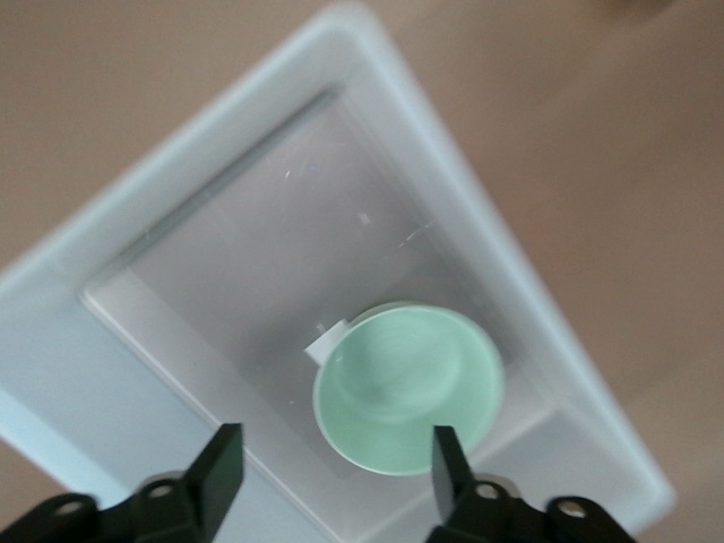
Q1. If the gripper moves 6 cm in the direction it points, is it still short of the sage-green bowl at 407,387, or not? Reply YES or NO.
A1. YES.

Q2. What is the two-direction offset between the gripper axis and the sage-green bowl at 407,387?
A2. 4.1 cm right, 3.3 cm down.

